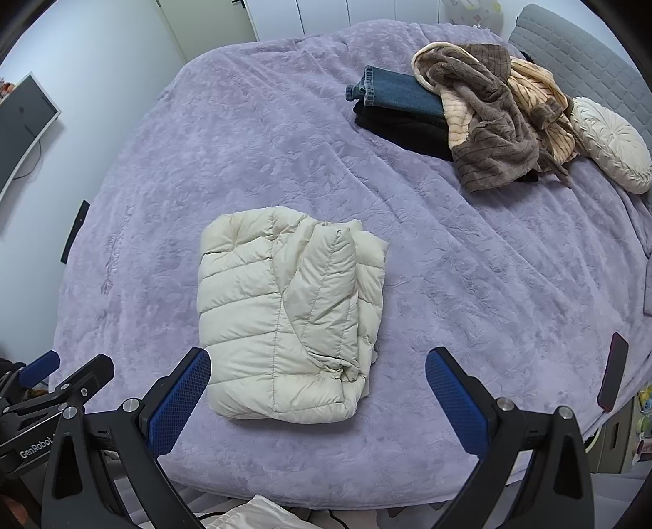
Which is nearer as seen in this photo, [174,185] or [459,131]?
[459,131]

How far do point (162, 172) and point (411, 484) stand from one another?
85.9cm

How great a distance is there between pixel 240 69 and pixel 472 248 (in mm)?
921

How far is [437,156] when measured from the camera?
444mm

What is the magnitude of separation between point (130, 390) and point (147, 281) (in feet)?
0.693

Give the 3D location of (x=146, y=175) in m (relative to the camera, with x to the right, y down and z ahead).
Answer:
(-0.516, -0.269, 0.580)

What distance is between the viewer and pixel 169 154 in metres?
0.598

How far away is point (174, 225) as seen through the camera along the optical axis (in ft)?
1.474

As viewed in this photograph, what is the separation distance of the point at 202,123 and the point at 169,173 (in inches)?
8.08

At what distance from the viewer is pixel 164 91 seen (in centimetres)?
67.5

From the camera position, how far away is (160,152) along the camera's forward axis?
615 millimetres

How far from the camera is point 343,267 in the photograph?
0.276m

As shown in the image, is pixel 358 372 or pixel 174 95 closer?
pixel 358 372

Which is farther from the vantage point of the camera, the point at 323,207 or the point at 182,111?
the point at 182,111

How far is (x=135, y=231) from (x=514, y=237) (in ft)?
2.536

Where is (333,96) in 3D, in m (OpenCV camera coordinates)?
(0.021, -0.437, 0.561)

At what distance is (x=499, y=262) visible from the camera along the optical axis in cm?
36.1

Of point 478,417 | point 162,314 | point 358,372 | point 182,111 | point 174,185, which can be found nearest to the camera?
point 478,417

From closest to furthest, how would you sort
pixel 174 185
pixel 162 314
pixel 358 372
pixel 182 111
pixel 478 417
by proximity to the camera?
pixel 478 417
pixel 358 372
pixel 162 314
pixel 174 185
pixel 182 111

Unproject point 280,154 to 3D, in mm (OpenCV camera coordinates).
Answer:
(-97, -239, 515)

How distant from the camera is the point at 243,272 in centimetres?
30.8

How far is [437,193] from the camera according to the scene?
41.0cm

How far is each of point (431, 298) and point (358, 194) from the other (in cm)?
21.7
